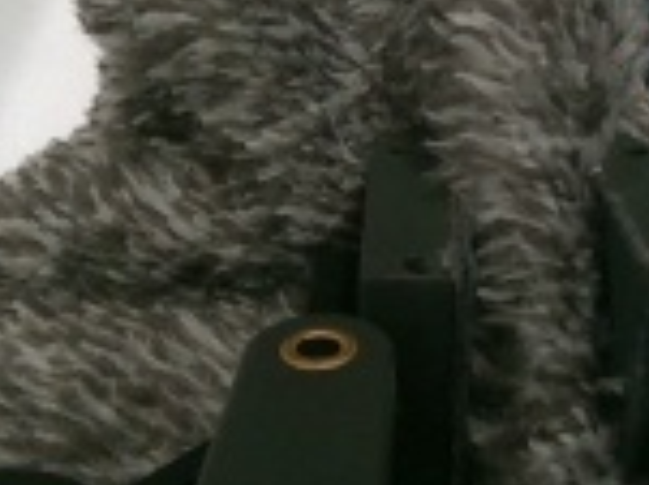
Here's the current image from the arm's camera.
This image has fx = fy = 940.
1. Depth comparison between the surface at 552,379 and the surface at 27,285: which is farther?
The surface at 27,285
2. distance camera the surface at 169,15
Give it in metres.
Roughly 0.105 m
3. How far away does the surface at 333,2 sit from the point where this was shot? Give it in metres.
Roughly 0.105 m
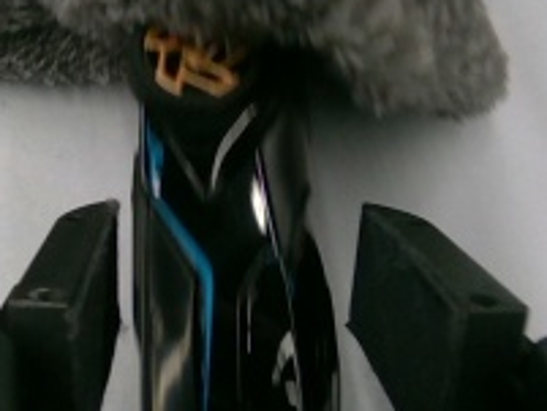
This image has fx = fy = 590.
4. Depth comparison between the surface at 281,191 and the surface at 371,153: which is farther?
The surface at 371,153
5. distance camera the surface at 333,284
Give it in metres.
Roughly 0.150 m
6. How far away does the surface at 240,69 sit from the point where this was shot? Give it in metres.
Roughly 0.098 m
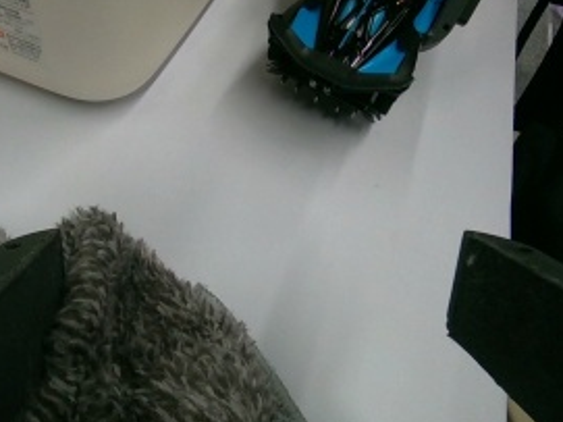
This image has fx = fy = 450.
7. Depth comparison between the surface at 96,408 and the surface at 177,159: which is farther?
The surface at 177,159
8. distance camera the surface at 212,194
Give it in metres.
Roughly 0.202 m
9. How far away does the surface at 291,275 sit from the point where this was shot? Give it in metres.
Roughly 0.191 m
